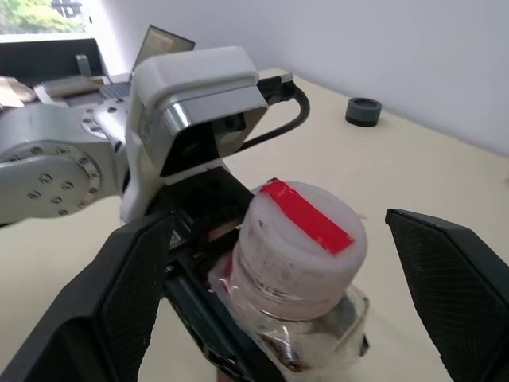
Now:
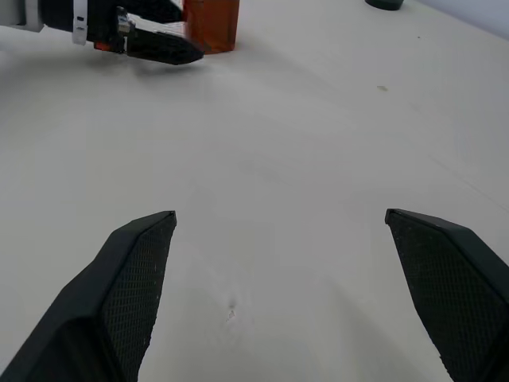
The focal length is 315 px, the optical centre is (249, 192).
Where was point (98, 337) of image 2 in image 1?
on the gripper
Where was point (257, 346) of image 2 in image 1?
out of view
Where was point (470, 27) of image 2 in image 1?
[440, 133]
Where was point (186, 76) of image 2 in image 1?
hidden
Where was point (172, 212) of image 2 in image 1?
on the gripper
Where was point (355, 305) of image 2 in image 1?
out of view
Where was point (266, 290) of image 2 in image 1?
out of view
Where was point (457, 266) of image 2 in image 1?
on the gripper
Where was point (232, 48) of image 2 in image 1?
hidden
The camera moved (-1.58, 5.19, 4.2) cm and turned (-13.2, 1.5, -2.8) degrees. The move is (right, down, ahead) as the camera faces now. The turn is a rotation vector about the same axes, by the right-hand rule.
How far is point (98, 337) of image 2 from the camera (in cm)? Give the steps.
In image 1: it moves with the camera, so can't triangulate
Depth by eye ≈ 5.7 cm
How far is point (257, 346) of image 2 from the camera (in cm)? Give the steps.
In image 1: out of view, so can't triangulate
Depth by eye ≈ 15.6 cm
